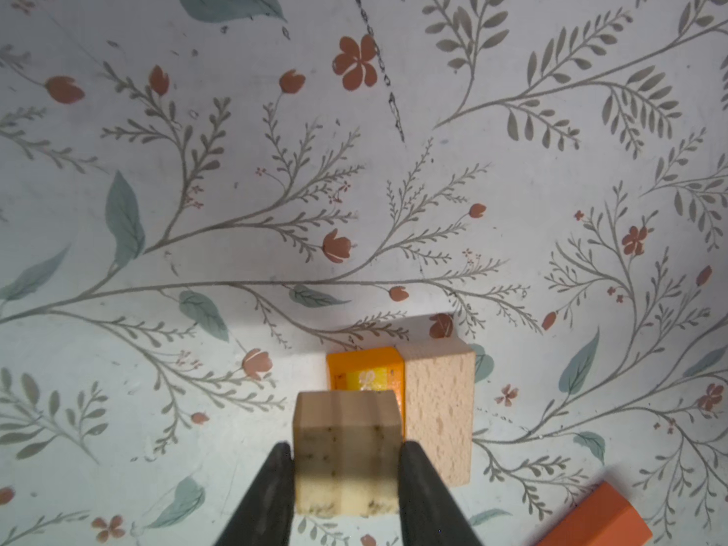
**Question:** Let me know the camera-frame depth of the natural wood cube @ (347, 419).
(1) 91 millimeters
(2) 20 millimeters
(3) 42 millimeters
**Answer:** 1

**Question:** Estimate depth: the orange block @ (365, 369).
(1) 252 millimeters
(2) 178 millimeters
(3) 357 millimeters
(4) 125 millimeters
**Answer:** 4

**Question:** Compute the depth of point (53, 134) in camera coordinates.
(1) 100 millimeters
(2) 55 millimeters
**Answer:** 1

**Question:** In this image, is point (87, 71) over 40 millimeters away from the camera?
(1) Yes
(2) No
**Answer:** 1

